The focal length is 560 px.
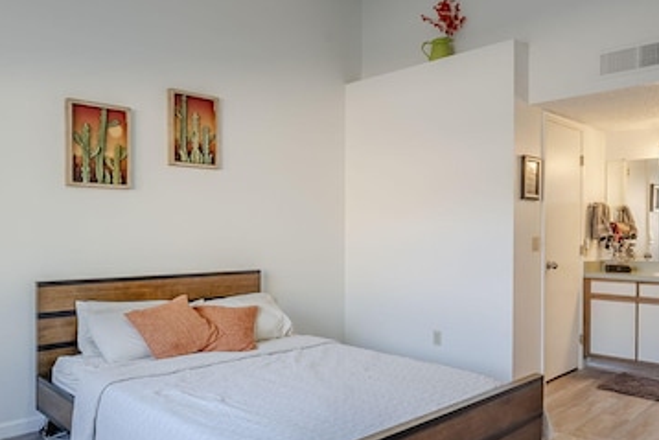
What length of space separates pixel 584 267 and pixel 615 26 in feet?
7.05

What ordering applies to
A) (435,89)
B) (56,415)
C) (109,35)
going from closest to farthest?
1. (56,415)
2. (109,35)
3. (435,89)

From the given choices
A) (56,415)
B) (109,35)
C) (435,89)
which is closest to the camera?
(56,415)

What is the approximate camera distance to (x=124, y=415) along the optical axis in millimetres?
2453

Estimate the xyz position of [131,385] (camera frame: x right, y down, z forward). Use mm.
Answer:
(-941, 786, 2624)

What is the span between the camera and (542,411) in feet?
9.53

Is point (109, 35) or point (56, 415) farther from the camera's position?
point (109, 35)

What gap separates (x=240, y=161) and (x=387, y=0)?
2036 mm

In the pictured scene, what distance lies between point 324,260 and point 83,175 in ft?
7.14

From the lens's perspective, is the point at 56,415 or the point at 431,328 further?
the point at 431,328

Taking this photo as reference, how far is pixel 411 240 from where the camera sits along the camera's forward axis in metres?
4.61

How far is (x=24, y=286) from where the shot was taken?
10.8 feet

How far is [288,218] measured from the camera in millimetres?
4662

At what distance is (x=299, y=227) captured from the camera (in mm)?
4739

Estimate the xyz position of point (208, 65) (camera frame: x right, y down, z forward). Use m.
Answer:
(-0.90, -1.14, 4.14)

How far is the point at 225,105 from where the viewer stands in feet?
13.9

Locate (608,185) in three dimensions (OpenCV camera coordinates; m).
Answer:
(2.56, -0.32, 5.34)

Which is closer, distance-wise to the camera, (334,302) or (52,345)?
(52,345)

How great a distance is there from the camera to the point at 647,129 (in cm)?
512

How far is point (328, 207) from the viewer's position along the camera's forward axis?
498 cm

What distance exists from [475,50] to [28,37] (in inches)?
119

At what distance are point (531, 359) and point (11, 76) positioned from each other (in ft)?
13.2

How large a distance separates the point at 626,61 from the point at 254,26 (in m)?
2.63
